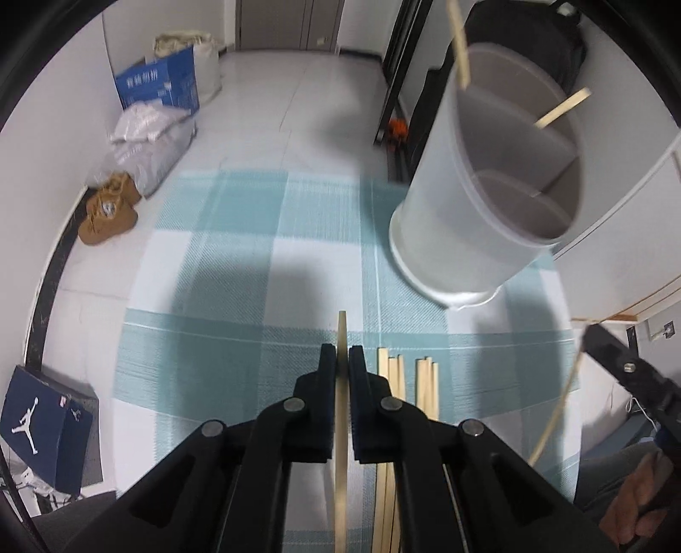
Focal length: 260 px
* **point (282, 222) camera distance:** 220mm.
* **the checked tablecloth located at (221, 272) camera distance:** 191mm.
* **point (419, 318) camera distance:** 204mm.
* **point (228, 320) camera distance:** 178mm.
